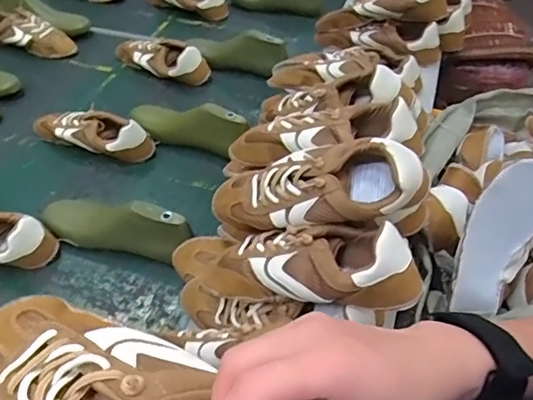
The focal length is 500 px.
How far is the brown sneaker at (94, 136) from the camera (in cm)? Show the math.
Opposite edges: (36, 120), (155, 151)
Real span across the line of sight ~ 22.1 cm
Span in the image = sqrt((155 - 36)**2 + (151 - 120)**2) = 123 px
Depth = focal length * real span / span in the image = 500 * 22.1 / 123 = 89.8 cm
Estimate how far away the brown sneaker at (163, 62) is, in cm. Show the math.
Opposite edges: (116, 48), (211, 72)
Real span across the line of sight ~ 21.1 cm
Span in the image = sqrt((211 - 116)**2 + (72 - 48)**2) = 98 px
Depth = focal length * real span / span in the image = 500 * 21.1 / 98 = 107.7 cm
